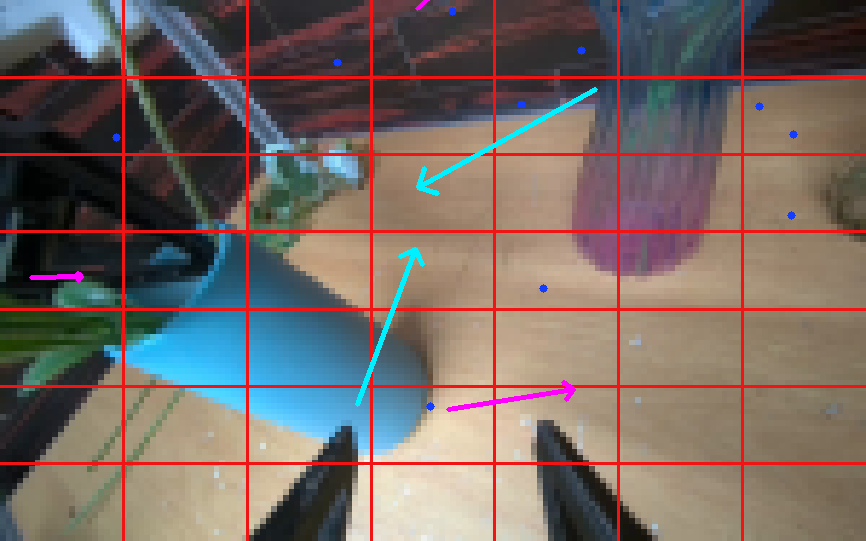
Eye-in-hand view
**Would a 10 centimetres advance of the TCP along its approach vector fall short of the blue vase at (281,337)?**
Nope

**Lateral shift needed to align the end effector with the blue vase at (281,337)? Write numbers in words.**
Left: eight centimetres

